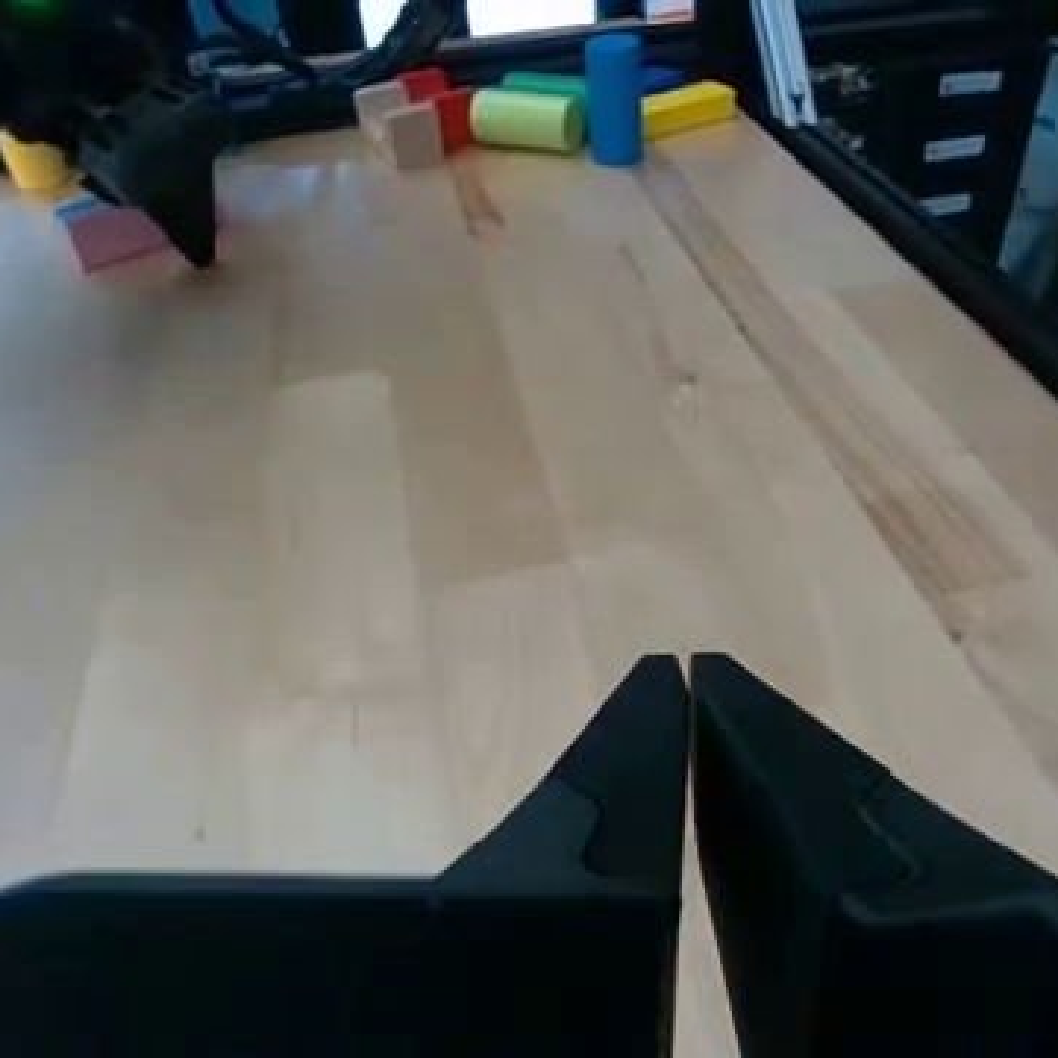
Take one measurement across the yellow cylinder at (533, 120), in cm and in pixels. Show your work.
Physical span ≈ 6.5 cm
Endpoints: (470, 114), (582, 125)
Span in the image = √((582 − 470)² + (125 − 114)²) = 113 px
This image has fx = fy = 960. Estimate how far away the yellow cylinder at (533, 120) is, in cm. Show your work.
Distance from the camera = focal length × physical span ÷ span in the image = 960 × 6.5 ÷ 113 = 55.2 cm
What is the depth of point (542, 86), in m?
0.53
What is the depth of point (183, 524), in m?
0.31
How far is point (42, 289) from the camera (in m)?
0.44
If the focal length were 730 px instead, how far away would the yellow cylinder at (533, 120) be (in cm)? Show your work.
Distance from the camera = focal length × physical span ÷ span in the image = 730 × 6.5 ÷ 113 = 42.0 cm
